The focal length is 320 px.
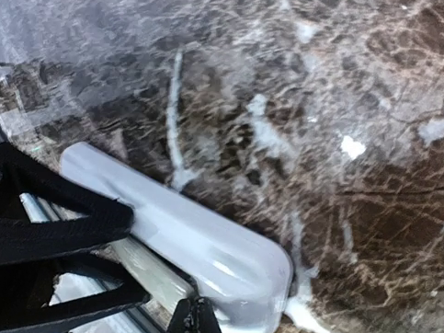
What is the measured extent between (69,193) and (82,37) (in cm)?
7.1

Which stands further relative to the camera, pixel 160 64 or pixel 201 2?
pixel 160 64

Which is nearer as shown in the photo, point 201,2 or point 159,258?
point 201,2

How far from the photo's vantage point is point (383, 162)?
0.07 metres

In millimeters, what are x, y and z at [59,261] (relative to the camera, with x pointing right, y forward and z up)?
(-85, 147, -52)

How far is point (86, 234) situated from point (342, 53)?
0.10 meters

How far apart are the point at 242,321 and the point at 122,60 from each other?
10.6cm

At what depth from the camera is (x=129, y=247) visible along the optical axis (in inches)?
4.56

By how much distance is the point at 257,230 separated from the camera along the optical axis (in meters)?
0.10

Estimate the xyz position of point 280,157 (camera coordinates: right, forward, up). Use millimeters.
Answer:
(16, 86, 2)

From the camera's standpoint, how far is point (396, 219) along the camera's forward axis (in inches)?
2.79

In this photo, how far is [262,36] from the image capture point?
0.245 ft

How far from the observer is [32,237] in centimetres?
9.1

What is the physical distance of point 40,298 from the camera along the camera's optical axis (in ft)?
0.42

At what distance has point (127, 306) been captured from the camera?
0.405ft

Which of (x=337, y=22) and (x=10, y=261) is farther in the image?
(x=10, y=261)
